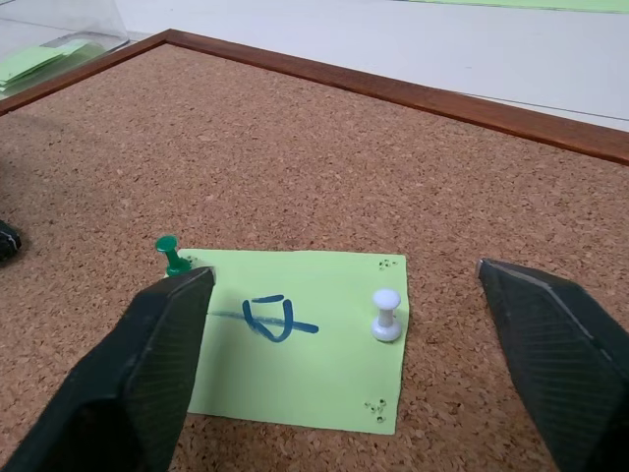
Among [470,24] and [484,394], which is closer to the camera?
[484,394]

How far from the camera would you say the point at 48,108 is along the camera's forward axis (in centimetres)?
23.0

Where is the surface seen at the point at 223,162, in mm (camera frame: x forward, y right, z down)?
(166, -36, -31)

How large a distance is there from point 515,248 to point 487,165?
4.1 cm

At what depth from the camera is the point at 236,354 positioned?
0.334 feet

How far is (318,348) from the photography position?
0.100 m

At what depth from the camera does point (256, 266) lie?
0.122 meters

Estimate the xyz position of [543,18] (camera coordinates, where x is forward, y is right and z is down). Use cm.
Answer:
(26.5, 16.2, -15.1)

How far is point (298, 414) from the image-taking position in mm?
90

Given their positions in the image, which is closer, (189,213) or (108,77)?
(189,213)

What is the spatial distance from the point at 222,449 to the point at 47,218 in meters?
0.122

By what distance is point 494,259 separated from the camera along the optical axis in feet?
0.372

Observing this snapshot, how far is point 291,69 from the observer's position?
8.70 inches

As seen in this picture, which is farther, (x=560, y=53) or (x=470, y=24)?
(x=470, y=24)

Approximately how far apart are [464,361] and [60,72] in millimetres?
338

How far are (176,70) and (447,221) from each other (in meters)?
0.204

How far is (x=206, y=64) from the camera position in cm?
24.7

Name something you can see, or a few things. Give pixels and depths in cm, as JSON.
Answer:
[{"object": "square green note", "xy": [296, 335], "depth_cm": 10.3}]
